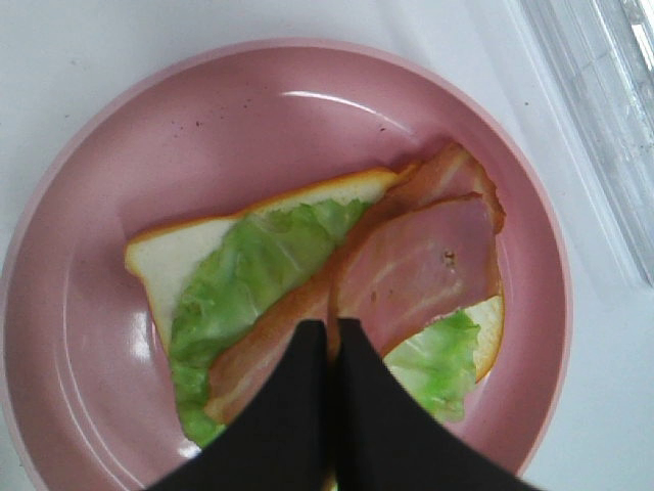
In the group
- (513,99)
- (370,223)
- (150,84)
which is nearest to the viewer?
(150,84)

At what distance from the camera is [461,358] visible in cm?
19.8

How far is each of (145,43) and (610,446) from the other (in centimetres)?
28.3

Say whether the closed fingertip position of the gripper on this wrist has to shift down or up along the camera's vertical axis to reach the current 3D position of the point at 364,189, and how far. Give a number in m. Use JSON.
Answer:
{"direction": "up", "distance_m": 0.044}

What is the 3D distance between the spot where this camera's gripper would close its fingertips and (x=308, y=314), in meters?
0.06

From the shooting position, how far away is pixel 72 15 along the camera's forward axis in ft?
0.61

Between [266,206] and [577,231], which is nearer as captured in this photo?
[266,206]

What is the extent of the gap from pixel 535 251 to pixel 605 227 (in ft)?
0.20

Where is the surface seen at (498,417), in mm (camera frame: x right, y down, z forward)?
(75, 84, 220)

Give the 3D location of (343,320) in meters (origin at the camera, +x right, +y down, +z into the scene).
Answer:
(0.004, 0.022, 0.116)

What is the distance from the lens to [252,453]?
67 millimetres

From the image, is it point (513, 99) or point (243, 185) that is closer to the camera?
point (243, 185)

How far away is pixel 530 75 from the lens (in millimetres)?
231

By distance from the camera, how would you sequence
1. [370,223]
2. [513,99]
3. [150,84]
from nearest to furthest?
1. [150,84]
2. [370,223]
3. [513,99]

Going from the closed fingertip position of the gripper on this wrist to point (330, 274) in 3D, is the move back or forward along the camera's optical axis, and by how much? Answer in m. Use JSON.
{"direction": "forward", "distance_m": 0.057}

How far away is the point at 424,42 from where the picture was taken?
218 millimetres

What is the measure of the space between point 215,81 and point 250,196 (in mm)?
46

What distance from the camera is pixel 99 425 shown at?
0.19 meters

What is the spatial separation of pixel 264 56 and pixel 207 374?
111 mm

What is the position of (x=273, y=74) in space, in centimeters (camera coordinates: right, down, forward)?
(-1.9, -5.5, 18.7)

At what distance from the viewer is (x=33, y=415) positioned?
0.17 m

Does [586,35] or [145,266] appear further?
[586,35]

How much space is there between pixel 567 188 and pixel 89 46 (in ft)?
0.70

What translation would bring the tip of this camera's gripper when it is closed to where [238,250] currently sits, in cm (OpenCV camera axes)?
(-3.0, -2.2, 5.5)

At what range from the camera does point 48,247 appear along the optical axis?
172 millimetres

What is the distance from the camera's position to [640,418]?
0.26 meters
